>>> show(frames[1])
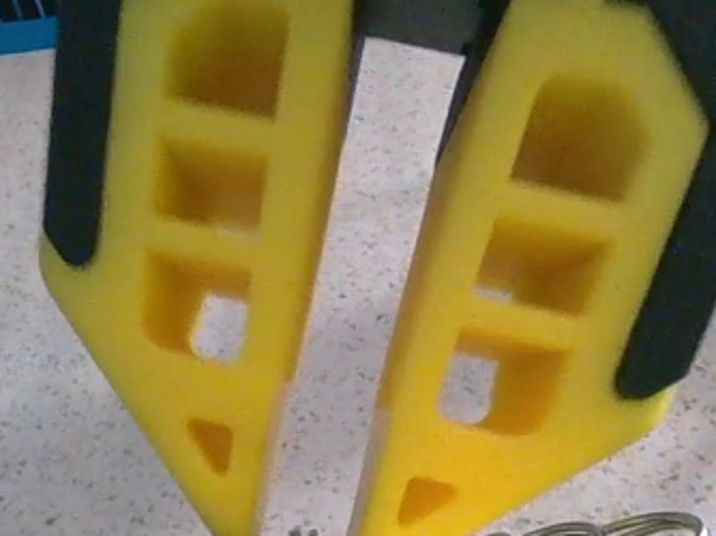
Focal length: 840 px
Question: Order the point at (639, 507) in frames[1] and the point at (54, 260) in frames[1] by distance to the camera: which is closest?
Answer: The point at (54, 260) in frames[1] is closer.

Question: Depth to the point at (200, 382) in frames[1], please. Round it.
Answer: About 8cm.

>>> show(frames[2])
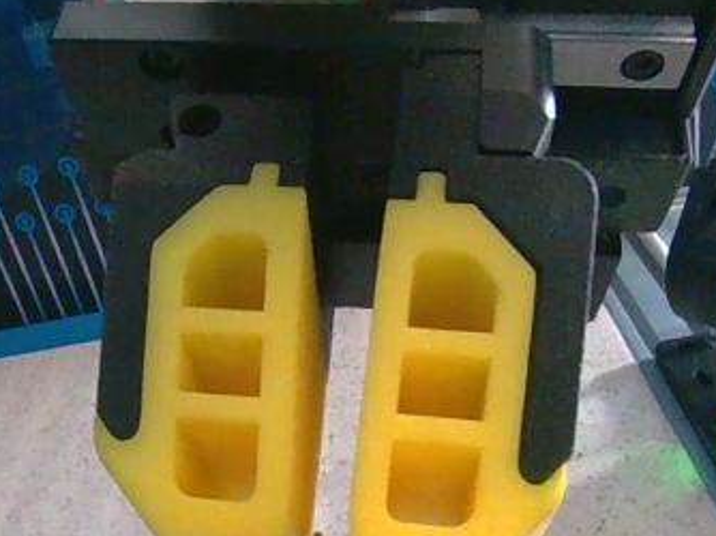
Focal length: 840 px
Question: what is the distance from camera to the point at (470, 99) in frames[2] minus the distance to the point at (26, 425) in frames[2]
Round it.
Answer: My estimate is -47cm.

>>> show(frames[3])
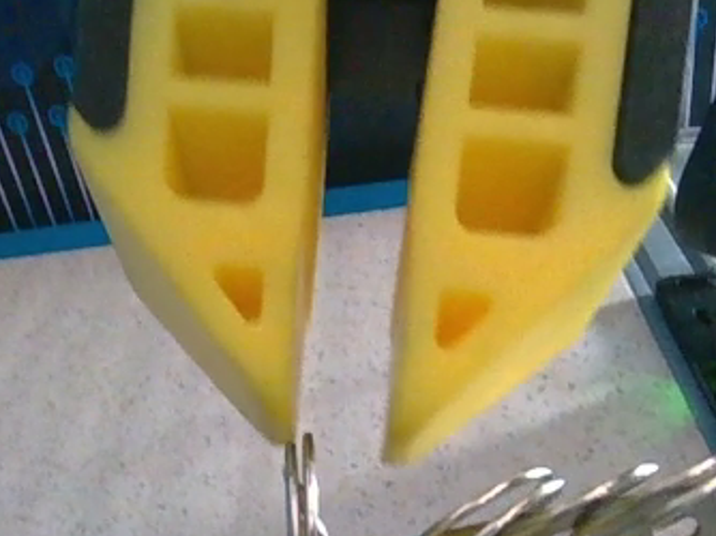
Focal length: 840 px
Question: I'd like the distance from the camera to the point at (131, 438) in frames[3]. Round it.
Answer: 46cm, roughly.

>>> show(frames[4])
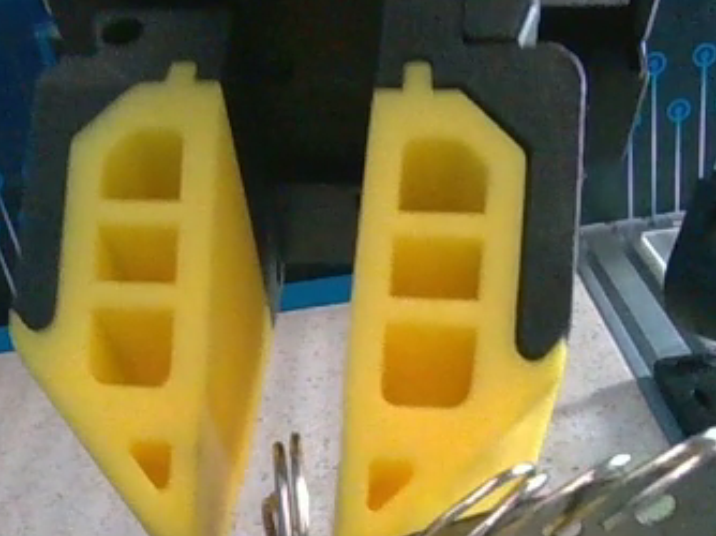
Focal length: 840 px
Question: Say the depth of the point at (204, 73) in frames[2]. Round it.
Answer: The point at (204, 73) in frames[2] sits about 12cm away.

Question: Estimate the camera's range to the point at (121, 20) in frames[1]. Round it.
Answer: That's 7cm.

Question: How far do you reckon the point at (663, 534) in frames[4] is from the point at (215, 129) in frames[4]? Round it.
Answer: 7cm or so.

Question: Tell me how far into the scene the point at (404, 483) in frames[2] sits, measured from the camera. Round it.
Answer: Around 10cm.

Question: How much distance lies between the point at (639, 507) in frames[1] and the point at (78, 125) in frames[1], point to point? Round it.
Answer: 29cm or so.

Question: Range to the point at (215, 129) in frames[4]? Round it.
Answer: About 11cm from the camera.

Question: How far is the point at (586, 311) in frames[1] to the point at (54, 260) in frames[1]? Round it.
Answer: My estimate is 5cm.

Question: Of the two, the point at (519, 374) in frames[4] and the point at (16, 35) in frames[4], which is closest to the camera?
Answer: It looks like the point at (519, 374) in frames[4] is nearer.

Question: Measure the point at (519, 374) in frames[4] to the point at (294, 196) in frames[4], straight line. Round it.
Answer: roughly 7cm

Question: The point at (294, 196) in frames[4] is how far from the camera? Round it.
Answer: It's 15cm away.

